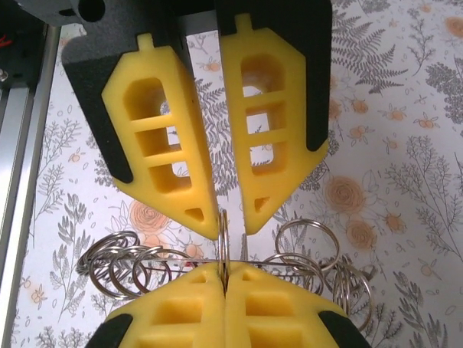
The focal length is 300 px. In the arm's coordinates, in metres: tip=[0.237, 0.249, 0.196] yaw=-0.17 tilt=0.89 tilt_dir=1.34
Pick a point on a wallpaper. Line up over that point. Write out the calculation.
Wallpaper: at (385, 188)
Going straight down, the gripper lands at: (208, 297)
Error right in the image ≈ 0.183 m
Error up in the image ≈ 0.099 m
Image right, in the arm's axes = (cos(yaw), sin(yaw)) = (cos(-0.17), sin(-0.17)) = (0.986, -0.169)
Image up, in the arm's axes = (-sin(yaw), cos(yaw)) = (0.169, 0.986)
Move = error right × image right + error up × image up = 0.183 × (0.986, -0.169) + 0.099 × (0.169, 0.986) = (0.197, 0.067) m
Goal = tip + move = (0.237, 0.249) + (0.197, 0.067) = (0.434, 0.316) m
Length of the move = √(0.197² + 0.067²) = 0.208 m
Already lined up (within 0.02 m)? 0.208 ≥ 0.02, so no
